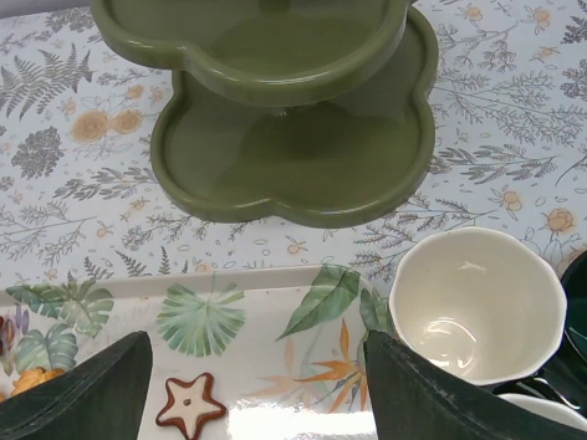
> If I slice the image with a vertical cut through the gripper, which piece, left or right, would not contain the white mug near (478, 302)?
Left
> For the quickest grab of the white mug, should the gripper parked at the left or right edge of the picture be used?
Right
